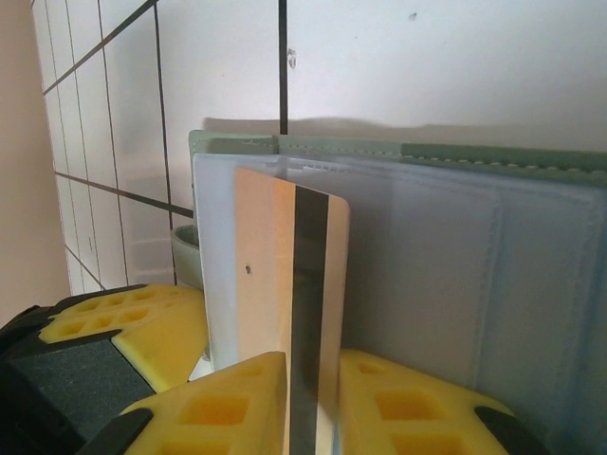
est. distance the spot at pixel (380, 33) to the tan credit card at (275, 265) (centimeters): 6.0
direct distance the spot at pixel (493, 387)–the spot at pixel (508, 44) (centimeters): 6.1
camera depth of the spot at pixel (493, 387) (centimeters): 6.6
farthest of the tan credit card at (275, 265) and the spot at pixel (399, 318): tan credit card at (275, 265)
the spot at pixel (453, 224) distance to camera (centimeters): 6.7
